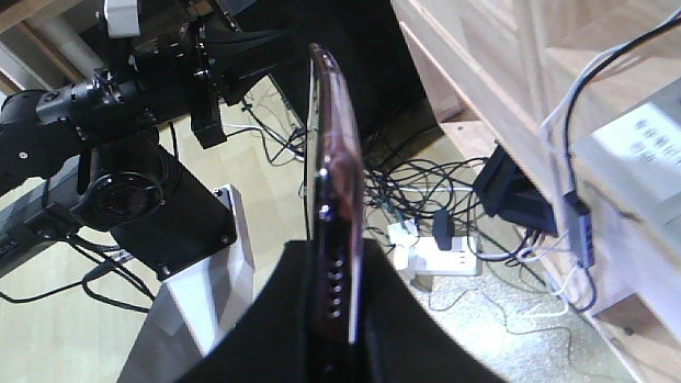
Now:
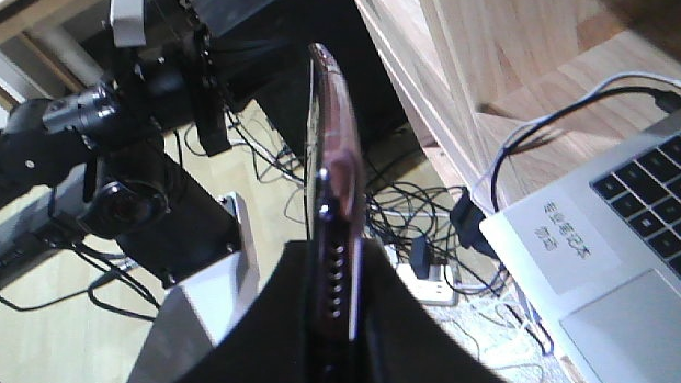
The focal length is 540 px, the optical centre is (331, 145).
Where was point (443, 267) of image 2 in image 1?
[466, 238]
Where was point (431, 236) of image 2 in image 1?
[450, 209]
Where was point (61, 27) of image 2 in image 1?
[61, 18]
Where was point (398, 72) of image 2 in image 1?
[427, 39]
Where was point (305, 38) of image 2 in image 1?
[323, 15]
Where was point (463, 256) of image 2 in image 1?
[485, 227]
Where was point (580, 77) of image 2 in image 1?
[651, 9]
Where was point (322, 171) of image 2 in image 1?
moved
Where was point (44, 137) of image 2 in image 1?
moved
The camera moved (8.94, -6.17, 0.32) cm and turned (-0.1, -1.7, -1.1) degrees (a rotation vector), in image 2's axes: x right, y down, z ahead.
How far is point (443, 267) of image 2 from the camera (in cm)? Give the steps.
Match in image 1: (466, 238)
Lens distortion: small
Without the rotation = (466, 238) rotated by (0.1, 1.7, 1.1) degrees = (481, 241)
Disparity in x = 481 - 443 = 38 px
Pixels from centre = 481 - 331 = 150 px
Depth = (focal length · move right - pixels from centre · move ahead) / disparity = (540 · 8.94 - 150 · 0.32) / 38 = (4827.6 - 48) / 38 = 4779.6 / 38 = 125.8 cm
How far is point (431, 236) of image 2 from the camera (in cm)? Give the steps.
Match in image 1: (450, 209)
Lens distortion: small
Without the rotation = (450, 209) rotated by (0.1, 1.7, 1.1) degrees = (466, 211)
Disparity in x = 466 - 431 = 35 px
Pixels from centre = 466 - 331 = 135 px
Depth = (focal length · move right - pixels from centre · move ahead) / disparity = (540 · 8.94 - 135 · 0.32) / 35 = (4827.6 - 43.2) / 35 = 4784.4 / 35 = 136.7 cm
